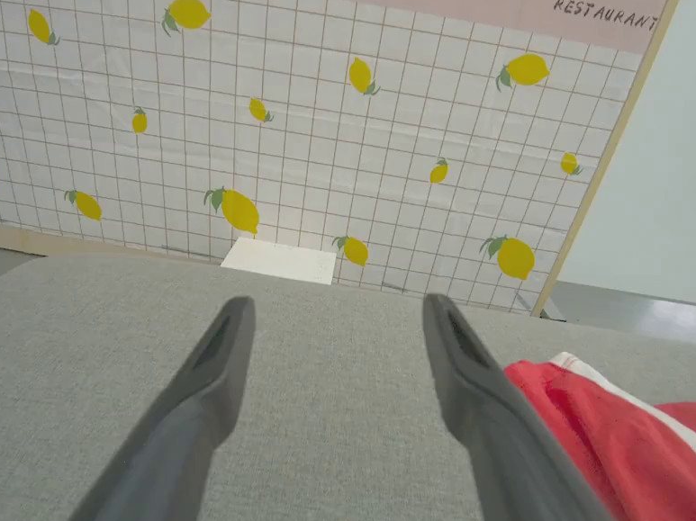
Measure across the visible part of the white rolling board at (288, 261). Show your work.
Real size ≈ 21.9 cm
Edges: (230, 251), (333, 269)
Size in pixels = √((333 − 230)² + (269 − 251)²) = 105 px
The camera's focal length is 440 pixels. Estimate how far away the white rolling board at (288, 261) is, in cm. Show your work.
Distance = focal length × real size ÷ size in pixels = 440 × 21.9 ÷ 105 = 91.8 cm
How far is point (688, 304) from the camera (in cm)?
116.4
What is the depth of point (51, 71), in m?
0.825
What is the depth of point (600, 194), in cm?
101.9
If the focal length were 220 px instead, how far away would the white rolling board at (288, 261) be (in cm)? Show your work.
Distance = focal length × real size ÷ size in pixels = 220 × 21.9 ÷ 105 = 45.9 cm
